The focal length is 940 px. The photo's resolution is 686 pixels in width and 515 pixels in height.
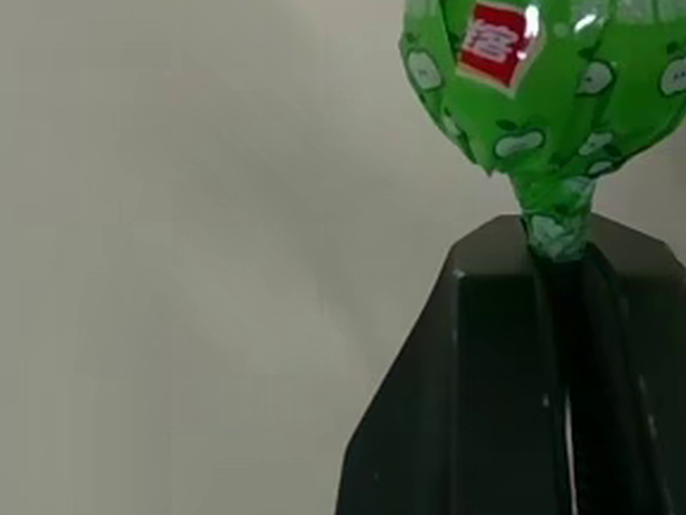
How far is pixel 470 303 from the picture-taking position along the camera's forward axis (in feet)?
0.251

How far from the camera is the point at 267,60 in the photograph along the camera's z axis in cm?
14.2

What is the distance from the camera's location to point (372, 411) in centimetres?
7.1

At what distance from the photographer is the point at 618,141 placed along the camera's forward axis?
0.253ft

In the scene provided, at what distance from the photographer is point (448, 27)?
0.255 ft

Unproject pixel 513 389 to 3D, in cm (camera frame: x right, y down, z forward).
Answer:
(1.2, 0.9, 6.7)

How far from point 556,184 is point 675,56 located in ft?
0.049

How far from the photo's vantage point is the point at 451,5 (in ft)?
0.254

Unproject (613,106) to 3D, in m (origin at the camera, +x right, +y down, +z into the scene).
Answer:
(0.022, -0.012, 0.075)

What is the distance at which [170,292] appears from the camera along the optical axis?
129 mm

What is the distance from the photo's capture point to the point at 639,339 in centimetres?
7.1

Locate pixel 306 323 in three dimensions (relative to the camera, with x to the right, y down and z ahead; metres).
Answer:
(-0.005, 0.009, 0.130)

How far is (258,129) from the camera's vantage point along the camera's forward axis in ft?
0.454

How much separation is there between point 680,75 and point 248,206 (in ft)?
0.237
